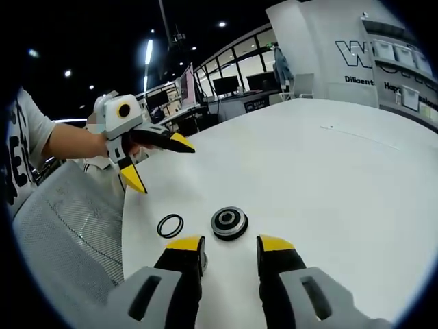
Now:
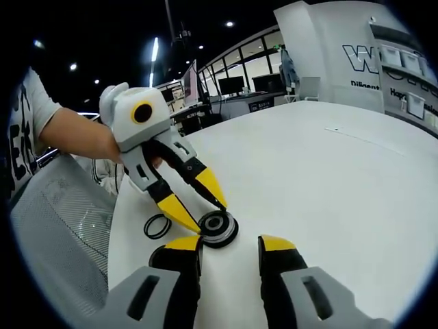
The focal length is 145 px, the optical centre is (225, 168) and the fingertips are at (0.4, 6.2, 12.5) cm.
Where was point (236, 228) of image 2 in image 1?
[246, 223]
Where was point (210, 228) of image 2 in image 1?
[223, 222]
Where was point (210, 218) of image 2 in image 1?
[223, 214]
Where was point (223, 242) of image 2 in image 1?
[234, 235]
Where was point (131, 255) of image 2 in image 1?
[146, 254]
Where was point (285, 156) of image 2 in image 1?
[284, 155]
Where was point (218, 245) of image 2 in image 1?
[229, 238]
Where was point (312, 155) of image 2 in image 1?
[310, 153]
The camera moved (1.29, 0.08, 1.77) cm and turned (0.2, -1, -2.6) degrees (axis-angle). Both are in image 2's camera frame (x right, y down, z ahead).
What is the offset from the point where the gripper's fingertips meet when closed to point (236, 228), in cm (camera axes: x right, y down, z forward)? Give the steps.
Same point in image 1: (246, 223)
Lens distortion: small
With the camera's turn undone = (246, 223) rotated by (-0.2, 1, 2.6) degrees = (246, 225)
Disparity in x = 246 − 236 = 10 px
Pixels from centre = 246 − 225 = 21 px
Depth = (focal length × move right − pixels from centre × move ahead) ÷ disparity = (145 × 1.29 − 21 × 1.77) ÷ 10 = (187.05 − 37.17) ÷ 10 = 149.88 ÷ 10 = 15.0 cm
Right of the camera ≈ 1.2 cm
Down from the camera ≈ 6.6 cm
From the fingertips = (right, down, depth) − fingertips = (1.2, 6.6, 15.0) − (0.4, 6.2, 12.5) = (0.8, 0.4, 2.5) cm
Would the fingertips close on that exact spot? no
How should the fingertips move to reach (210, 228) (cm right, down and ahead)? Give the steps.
Same point in image 1: (223, 222)
Lens distortion: small
With the camera's turn undone = (223, 222) rotated by (-0.2, 1, 2.6) degrees = (223, 222)
Disparity in x = 223 − 210 = 13 px
Pixels from centre = 223 − 225 = -2 px
Depth = (focal length × move right − pixels from centre × move ahead) ÷ disparity = (145 × 1.29 − (-2) × 1.77) ÷ 13 = (187.05 − (-3.54)) ÷ 13 = 190.59 ÷ 13 = 14.7 cm
Right of the camera ≈ -1.6 cm
Down from the camera ≈ 6.5 cm
From the fingertips = (right, down, depth) − fingertips = (-1.6, 6.5, 14.7) − (0.4, 6.2, 12.5) = (-2.0, 0.3, 2.2) cm
Would the fingertips close on that exact spot? no
